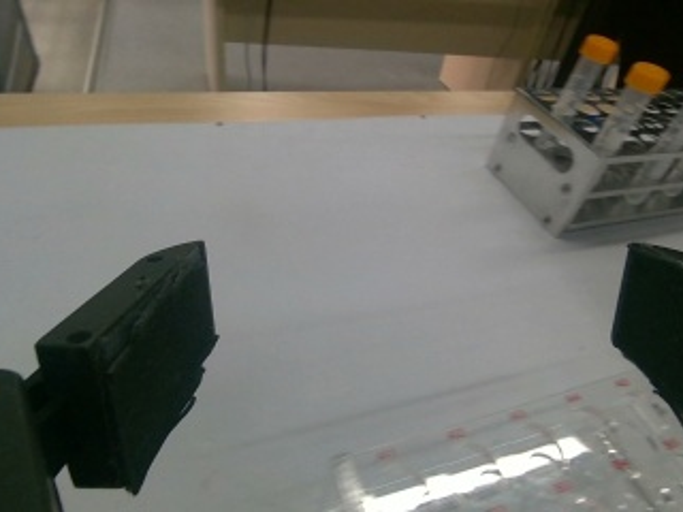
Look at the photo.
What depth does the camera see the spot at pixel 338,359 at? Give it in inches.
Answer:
The spot at pixel 338,359 sits about 9.6 inches away.
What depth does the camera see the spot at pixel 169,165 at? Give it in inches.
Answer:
The spot at pixel 169,165 sits about 13.7 inches away.
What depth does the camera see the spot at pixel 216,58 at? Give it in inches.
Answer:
The spot at pixel 216,58 sits about 60.2 inches away.
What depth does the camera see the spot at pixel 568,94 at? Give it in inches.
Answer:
The spot at pixel 568,94 sits about 13.0 inches away.
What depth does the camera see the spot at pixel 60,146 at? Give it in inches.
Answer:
The spot at pixel 60,146 sits about 13.7 inches away.
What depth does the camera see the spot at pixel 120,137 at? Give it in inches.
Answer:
The spot at pixel 120,137 sits about 14.4 inches away.
